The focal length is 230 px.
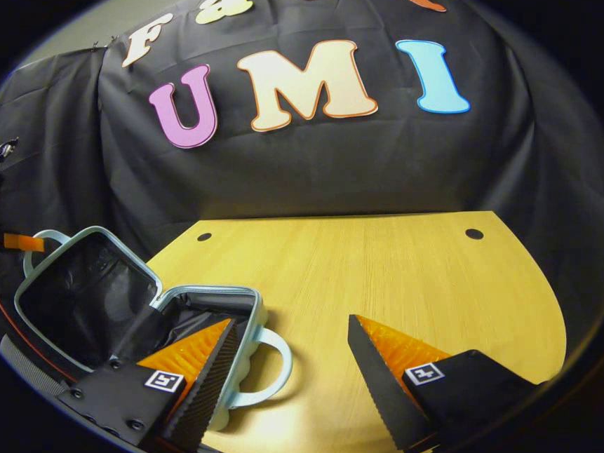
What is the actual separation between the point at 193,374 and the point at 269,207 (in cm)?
68.6

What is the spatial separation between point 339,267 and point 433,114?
1.779ft

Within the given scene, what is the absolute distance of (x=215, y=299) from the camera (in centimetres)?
38.5

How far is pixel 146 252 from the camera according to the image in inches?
34.76

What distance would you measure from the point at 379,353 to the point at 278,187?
64.5cm

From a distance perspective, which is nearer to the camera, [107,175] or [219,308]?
[219,308]

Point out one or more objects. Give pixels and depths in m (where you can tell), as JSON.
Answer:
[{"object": "lid", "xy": [82, 297]}, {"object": "yellow wooden table", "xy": [401, 283], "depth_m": 0.413}, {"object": "red cable", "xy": [0, 305]}]

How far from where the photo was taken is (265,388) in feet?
0.832

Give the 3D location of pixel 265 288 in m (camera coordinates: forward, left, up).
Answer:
(0.468, 0.078, -0.154)

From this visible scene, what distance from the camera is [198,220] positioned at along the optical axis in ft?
2.715

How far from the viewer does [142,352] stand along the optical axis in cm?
26.3

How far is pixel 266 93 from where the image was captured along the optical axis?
0.530 m

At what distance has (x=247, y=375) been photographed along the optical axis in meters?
0.278

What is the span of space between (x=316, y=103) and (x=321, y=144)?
0.136 meters

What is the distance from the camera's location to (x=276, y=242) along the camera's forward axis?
2.085 ft

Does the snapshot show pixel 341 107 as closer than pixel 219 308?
No

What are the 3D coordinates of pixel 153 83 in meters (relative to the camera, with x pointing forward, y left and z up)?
(0.514, 0.529, 0.602)

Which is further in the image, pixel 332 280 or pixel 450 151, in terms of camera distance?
pixel 450 151
